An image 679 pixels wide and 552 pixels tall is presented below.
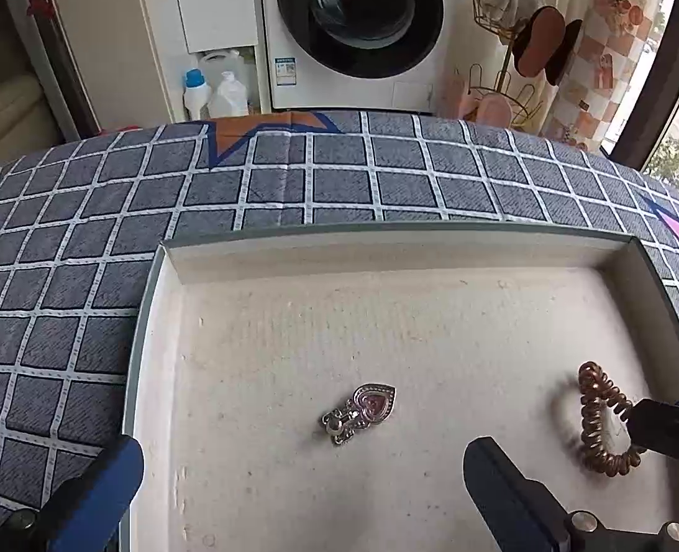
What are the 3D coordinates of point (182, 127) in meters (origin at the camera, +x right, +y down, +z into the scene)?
(-0.128, -0.131, 0.290)

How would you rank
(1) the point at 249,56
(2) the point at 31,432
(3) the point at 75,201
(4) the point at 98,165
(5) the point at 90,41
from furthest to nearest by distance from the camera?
(1) the point at 249,56
(5) the point at 90,41
(4) the point at 98,165
(3) the point at 75,201
(2) the point at 31,432

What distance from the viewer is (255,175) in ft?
0.833

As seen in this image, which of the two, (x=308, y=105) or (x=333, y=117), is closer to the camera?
(x=333, y=117)

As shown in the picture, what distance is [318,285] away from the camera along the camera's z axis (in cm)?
19.9

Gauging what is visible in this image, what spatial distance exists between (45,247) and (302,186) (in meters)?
0.189

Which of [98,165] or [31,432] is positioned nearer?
[31,432]

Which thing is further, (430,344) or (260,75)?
(260,75)

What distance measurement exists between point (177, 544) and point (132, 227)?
0.192 metres

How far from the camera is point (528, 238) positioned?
0.650 feet

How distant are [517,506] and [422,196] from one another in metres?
0.208

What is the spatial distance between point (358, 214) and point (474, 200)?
0.085 m

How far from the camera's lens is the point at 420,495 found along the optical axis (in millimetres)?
138

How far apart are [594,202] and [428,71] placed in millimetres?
1096

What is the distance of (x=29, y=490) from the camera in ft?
0.399

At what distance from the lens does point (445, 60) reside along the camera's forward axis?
111.9cm

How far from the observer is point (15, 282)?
0.646 ft

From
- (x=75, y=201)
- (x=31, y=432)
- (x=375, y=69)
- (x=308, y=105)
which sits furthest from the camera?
(x=308, y=105)

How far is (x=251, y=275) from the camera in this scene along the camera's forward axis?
0.196 m

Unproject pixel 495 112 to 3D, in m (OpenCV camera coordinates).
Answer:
(0.484, -0.511, 1.041)

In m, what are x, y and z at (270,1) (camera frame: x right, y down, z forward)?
(-0.182, -0.860, 0.953)

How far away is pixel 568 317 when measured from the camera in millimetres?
196

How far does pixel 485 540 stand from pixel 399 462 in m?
0.054
